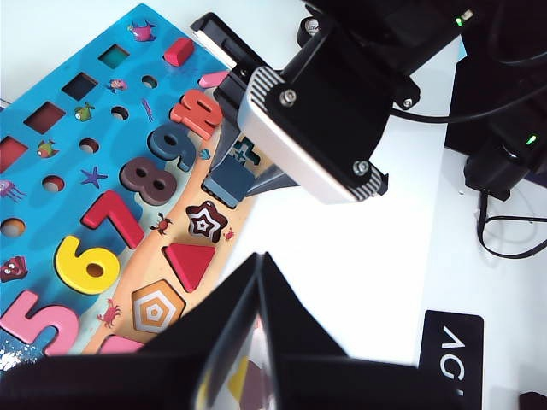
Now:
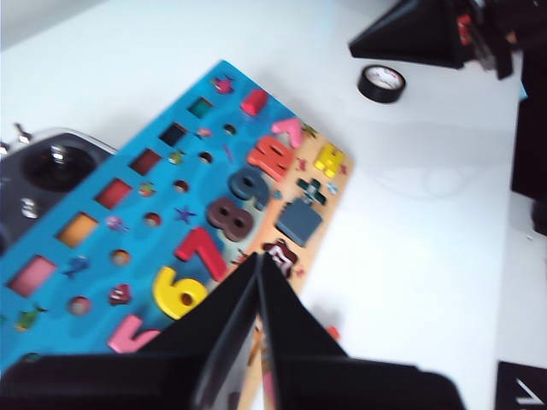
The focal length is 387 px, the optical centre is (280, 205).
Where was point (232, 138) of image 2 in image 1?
[153, 92]
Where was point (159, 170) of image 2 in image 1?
[62, 127]
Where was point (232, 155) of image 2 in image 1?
[152, 110]
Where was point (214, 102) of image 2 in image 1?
[131, 50]
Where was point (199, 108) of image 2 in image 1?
[112, 56]
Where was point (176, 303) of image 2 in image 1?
[82, 275]
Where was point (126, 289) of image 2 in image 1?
[22, 263]
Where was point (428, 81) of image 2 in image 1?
hidden
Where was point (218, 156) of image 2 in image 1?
[135, 112]
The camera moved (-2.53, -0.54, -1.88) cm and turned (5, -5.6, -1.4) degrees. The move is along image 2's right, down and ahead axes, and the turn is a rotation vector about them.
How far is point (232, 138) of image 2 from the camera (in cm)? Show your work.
Match in image 1: (153, 92)
Lens distortion: small
With the camera's turn undone = (153, 92) rotated by (-5, 5.6, 1.4) degrees = (198, 128)
Parallax in x = 198 − 232 = -34 px
Pixels from centre = 198 − 280 = -82 px
Depth = (focal length × move right − pixels from centre × move ahead) / parallax = (387 × (-2.53) − (-82) × (-1.88)) / (-34) = (-979.11 − 154.16) / (-34) = -1133.27 / (-34) = 33.3 cm
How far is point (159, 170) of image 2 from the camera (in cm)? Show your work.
Match in image 1: (62, 127)
Lens distortion: small
With the camera's turn undone = (62, 127) rotated by (-5, 5.6, 1.4) degrees = (113, 160)
Parallax in x = 113 − 159 = -46 px
Pixels from centre = 113 − 280 = -167 px
Depth = (focal length × move right − pixels from centre × move ahead) / parallax = (387 × (-2.53) − (-167) × (-1.88)) / (-46) = (-979.11 − 313.96) / (-46) = -1293.07 / (-46) = 28.1 cm
